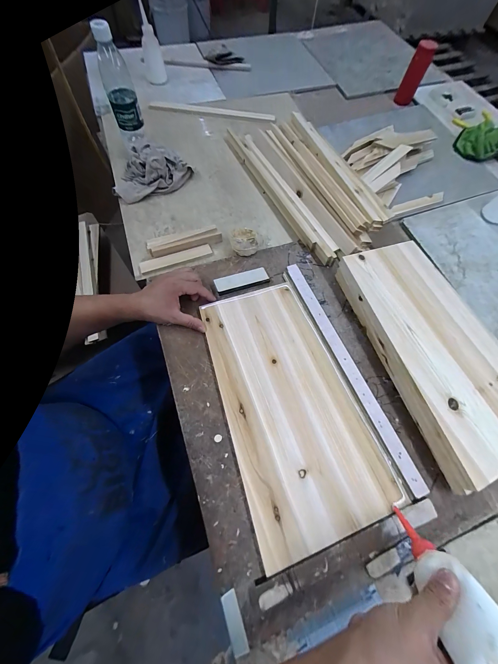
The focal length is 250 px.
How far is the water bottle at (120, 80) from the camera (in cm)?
59.3
